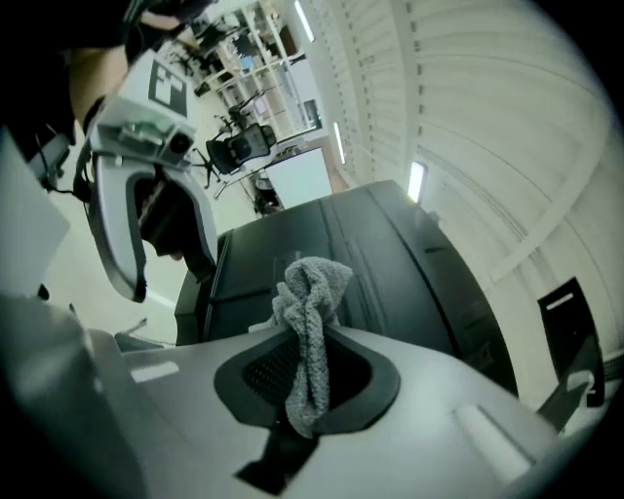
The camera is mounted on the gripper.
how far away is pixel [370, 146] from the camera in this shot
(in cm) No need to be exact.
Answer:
The depth is 280cm.
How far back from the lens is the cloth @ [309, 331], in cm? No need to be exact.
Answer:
It's about 9cm away.
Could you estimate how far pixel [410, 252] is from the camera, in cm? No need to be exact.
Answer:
25cm, roughly.
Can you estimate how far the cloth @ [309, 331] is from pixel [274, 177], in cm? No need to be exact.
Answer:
About 243cm.
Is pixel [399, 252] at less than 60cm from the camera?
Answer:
Yes.
